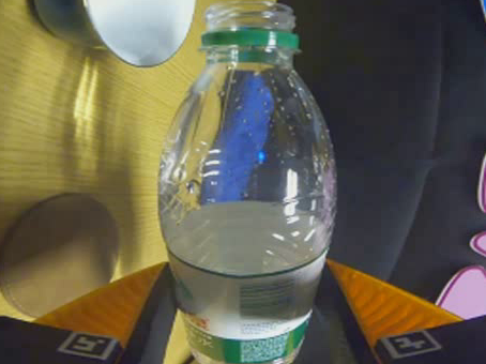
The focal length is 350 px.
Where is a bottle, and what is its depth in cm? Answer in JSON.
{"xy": [246, 167], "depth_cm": 10.3}
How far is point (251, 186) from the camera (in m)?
0.103
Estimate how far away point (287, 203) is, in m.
0.105
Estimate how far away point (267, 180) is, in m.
0.103
